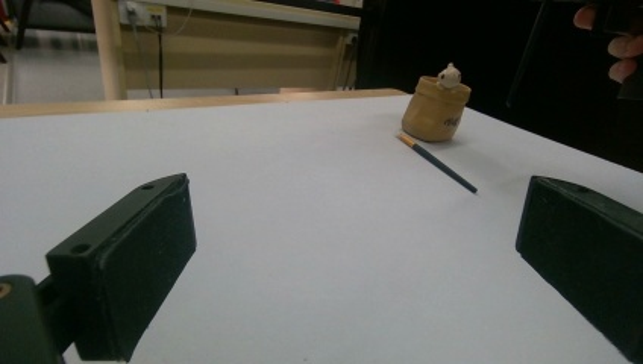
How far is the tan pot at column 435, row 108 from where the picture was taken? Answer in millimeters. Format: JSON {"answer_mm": 441}
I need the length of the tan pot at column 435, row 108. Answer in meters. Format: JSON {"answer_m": 0.102}
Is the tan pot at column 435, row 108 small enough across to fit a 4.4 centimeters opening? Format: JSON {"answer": false}
